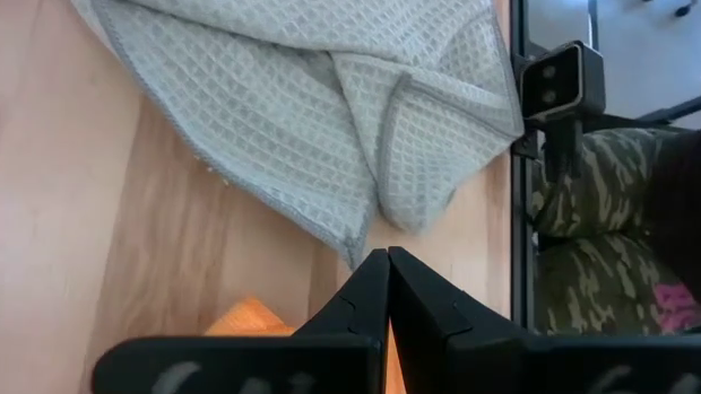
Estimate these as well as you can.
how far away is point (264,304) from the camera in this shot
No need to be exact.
In camera coordinates, point (264,304) has a depth of 174 millimeters.

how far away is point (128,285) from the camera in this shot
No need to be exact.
In camera coordinates, point (128,285) has a depth of 152 millimeters.

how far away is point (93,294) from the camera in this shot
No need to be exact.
In camera coordinates, point (93,294) has a depth of 147 millimeters.

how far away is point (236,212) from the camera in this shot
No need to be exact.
In camera coordinates, point (236,212) has a depth of 176 millimeters.

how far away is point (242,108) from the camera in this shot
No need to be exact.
In camera coordinates, point (242,108) has a depth of 182 millimeters.

